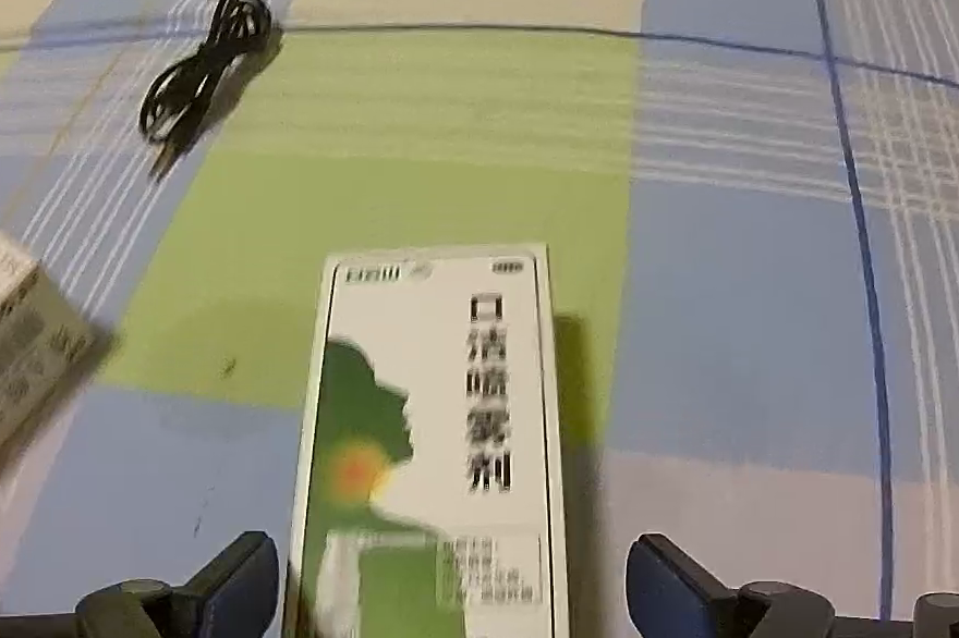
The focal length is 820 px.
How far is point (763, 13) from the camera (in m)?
0.29
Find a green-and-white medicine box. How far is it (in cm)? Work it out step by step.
Location: (434, 485)
Endpoints: (297, 497), (562, 490)
Size in pixels = √((562 − 297)² + (497 − 490)²) = 265 px
Real size ≈ 5.2 cm
Distance = focal length × real size / size in pixels = 820 × 5.2 / 265 = 16.1 cm
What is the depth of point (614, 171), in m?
0.25
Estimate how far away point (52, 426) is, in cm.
21.9
